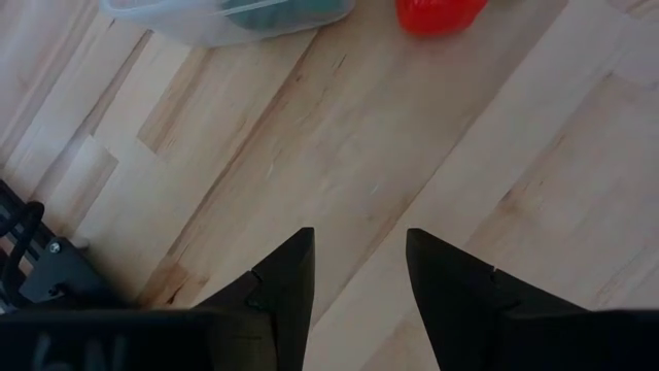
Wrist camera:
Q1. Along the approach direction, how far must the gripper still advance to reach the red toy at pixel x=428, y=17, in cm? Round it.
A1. 14 centimetres

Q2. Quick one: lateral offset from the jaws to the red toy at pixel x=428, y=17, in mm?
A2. 51 millimetres to the right

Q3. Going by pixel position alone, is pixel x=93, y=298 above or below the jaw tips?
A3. below

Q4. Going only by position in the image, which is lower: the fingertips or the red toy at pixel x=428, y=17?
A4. the fingertips

